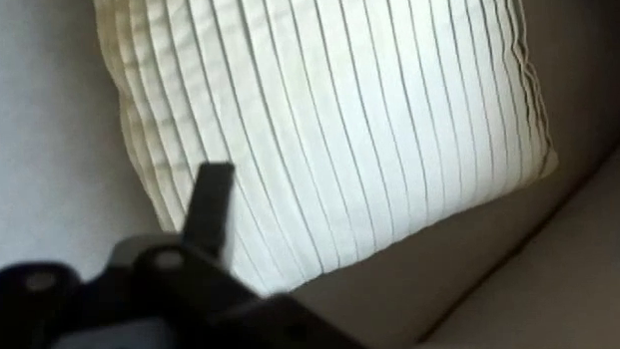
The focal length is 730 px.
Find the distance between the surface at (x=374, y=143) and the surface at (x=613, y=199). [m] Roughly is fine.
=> 0.21 meters
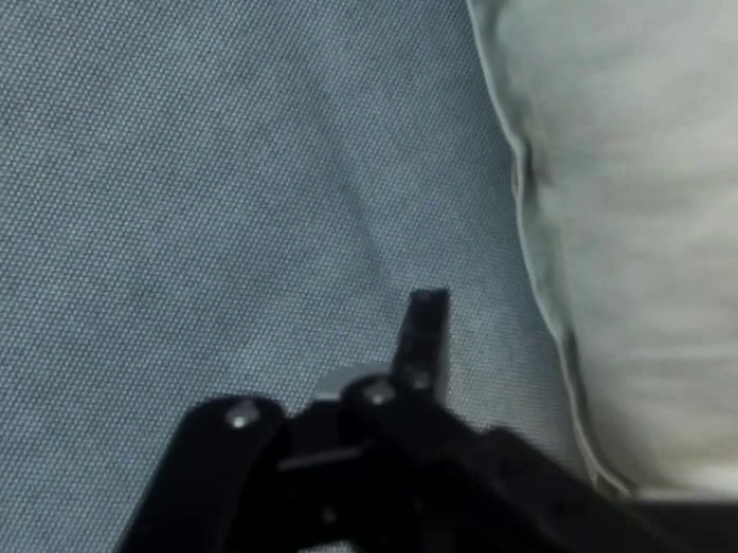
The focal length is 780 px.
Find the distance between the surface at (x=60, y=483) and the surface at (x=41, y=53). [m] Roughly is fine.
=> 0.11 meters
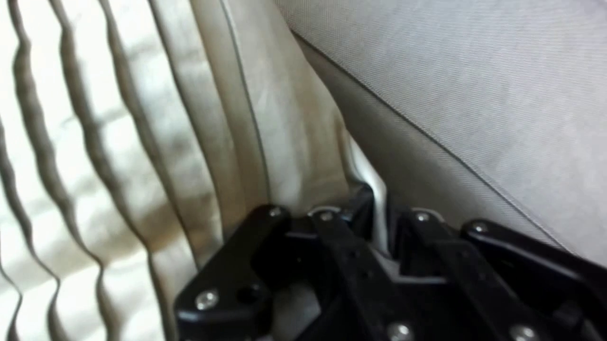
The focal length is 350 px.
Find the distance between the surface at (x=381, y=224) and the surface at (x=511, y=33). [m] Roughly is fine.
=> 0.24 meters
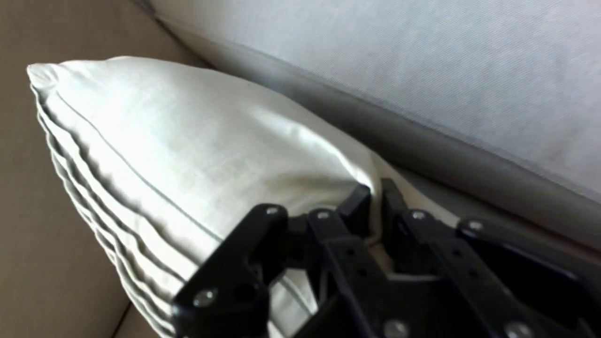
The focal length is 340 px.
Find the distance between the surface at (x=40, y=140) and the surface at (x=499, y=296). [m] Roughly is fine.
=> 0.40 meters
